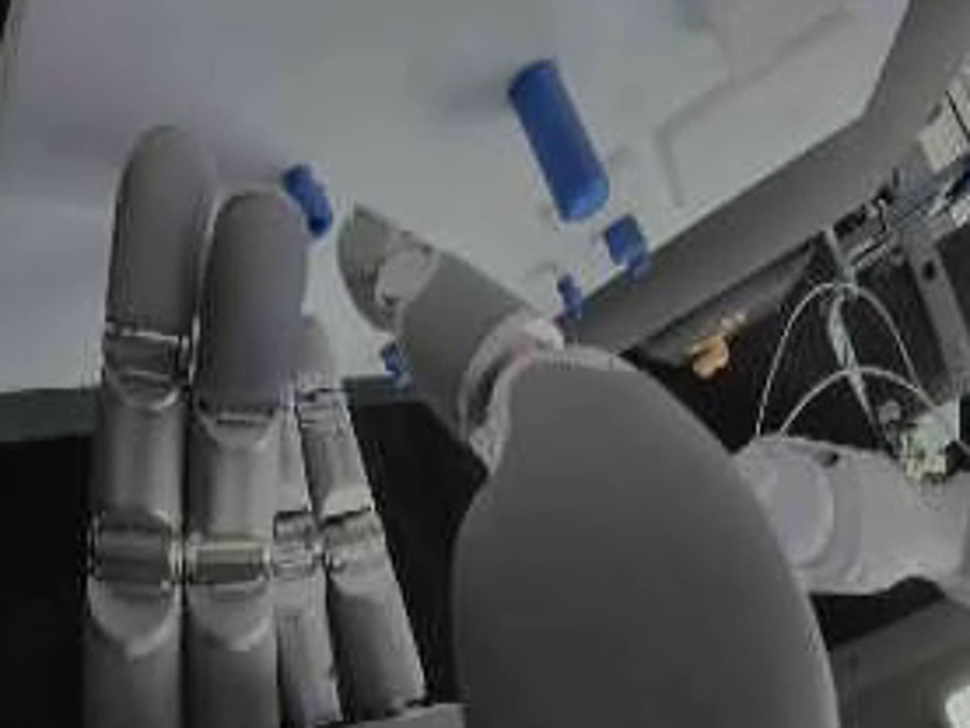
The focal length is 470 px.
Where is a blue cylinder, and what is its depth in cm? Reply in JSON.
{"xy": [572, 169], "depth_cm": 11.1}
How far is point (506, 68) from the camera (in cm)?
12.3
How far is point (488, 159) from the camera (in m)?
0.16
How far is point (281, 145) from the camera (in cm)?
11.6
